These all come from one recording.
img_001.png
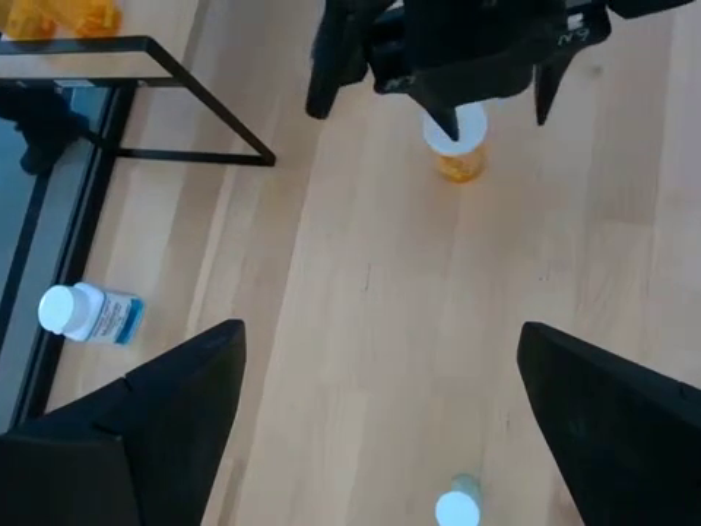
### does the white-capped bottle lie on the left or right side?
left

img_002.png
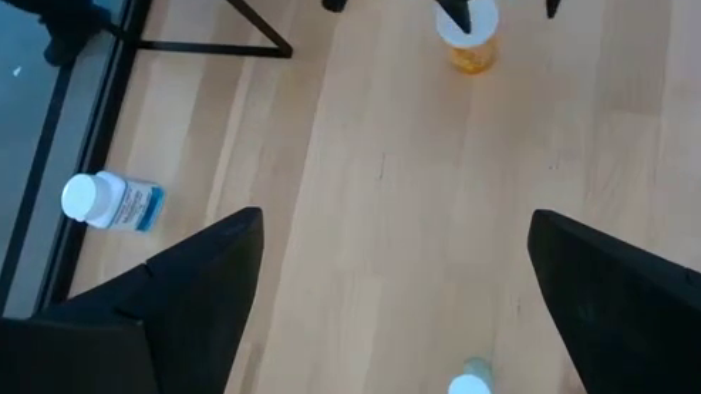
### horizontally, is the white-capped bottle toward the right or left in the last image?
left

